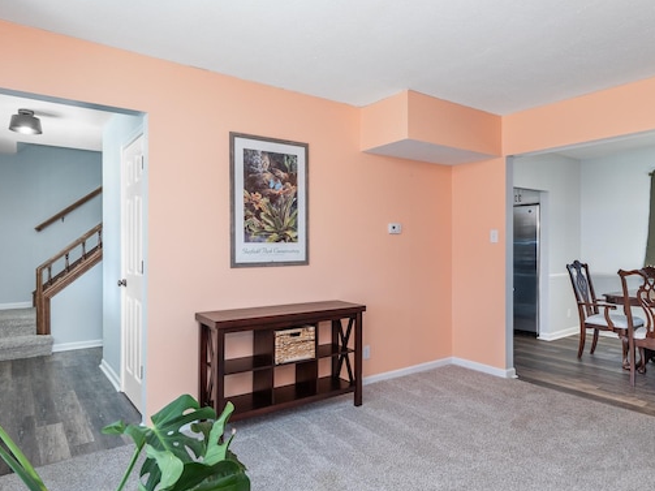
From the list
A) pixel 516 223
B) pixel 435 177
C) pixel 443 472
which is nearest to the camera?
pixel 443 472

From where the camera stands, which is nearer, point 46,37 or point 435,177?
point 46,37

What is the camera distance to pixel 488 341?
4.25m

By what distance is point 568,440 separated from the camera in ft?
9.02

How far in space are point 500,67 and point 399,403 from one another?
98.6 inches

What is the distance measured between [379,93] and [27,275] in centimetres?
581

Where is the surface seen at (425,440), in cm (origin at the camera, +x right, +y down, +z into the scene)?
(60, 120, 278)

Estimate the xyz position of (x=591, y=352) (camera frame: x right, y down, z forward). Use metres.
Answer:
(2.89, 1.17, 4.91)

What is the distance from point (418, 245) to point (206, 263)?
2065 millimetres

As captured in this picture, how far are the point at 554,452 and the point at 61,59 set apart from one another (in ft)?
11.9

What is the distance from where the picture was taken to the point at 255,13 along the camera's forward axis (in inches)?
95.6

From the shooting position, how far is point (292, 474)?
95.3 inches

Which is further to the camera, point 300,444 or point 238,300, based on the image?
point 238,300

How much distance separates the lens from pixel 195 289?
3.17 metres

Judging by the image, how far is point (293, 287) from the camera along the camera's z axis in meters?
3.59

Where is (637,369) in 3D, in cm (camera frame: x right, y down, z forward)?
(296, 118, 426)

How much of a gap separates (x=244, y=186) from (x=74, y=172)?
470cm

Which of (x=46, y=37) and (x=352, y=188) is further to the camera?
(x=352, y=188)

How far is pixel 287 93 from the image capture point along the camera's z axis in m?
3.56

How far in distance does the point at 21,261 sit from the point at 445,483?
6.63 metres

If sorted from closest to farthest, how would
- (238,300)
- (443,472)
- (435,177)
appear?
(443,472) → (238,300) → (435,177)

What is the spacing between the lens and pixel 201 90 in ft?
10.5

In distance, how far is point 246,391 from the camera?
334 cm
